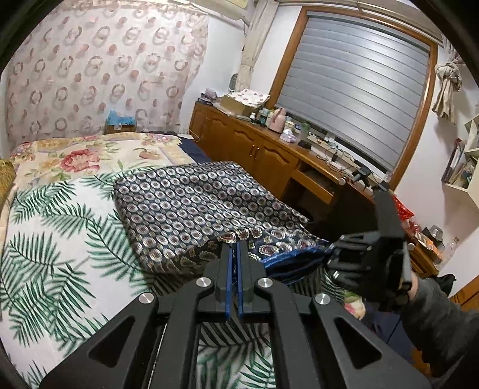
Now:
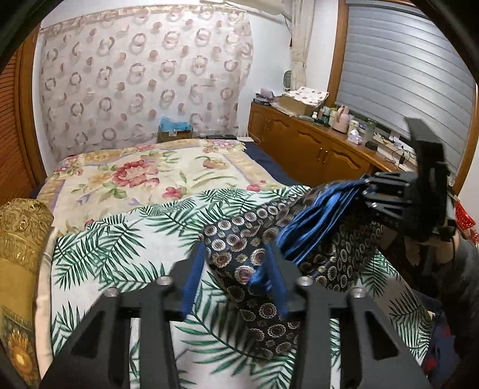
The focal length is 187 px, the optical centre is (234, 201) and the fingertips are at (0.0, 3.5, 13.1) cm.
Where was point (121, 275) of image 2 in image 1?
[58, 211]
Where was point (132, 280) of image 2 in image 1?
[63, 214]
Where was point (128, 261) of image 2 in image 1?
[63, 203]
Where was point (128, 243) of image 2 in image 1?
[65, 192]
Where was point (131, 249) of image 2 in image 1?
[67, 196]
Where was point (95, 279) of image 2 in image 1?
[39, 214]
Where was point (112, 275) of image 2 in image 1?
[51, 211]
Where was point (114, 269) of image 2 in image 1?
[53, 208]
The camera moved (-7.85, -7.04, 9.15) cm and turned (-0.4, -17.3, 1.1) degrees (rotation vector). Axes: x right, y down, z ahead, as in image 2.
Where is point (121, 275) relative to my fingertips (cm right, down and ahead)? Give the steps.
Same point in image 1: (58, 211)
Lens distortion: too large to triangulate
Depth by eye ≈ 18.4 cm
Right of the camera ≈ -13.7 cm
Down from the camera ≈ 9.0 cm
Offset = (right, down, depth) - fingertips = (-13.7, 9.0, 18.4) - (0.0, 3.5, 13.1) = (-13.7, 5.5, 5.3) cm
Is that point where the fingertips would close? no
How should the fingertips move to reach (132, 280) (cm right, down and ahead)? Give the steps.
Same point in image 1: (63, 214)
Lens distortion: too large to triangulate
Depth by eye ≈ 18.2 cm
Right of the camera ≈ -12.1 cm
Down from the camera ≈ 9.5 cm
Offset = (right, down, depth) - fingertips = (-12.1, 9.5, 18.2) - (0.0, 3.5, 13.1) = (-12.1, 6.0, 5.1) cm
Is that point where the fingertips would close? no
